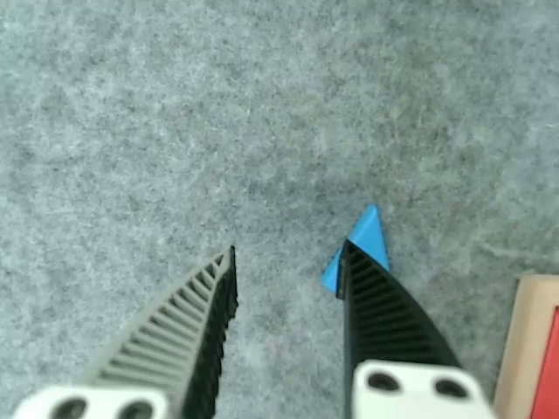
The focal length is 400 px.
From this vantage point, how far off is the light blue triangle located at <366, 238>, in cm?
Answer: 14 centimeters
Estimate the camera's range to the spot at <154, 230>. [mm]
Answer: 139 millimeters
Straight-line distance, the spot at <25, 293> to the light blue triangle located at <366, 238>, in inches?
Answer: 5 inches
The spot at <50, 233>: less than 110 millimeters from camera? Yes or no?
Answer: No
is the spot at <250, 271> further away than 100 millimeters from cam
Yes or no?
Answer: Yes
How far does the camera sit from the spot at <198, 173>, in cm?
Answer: 14 centimeters
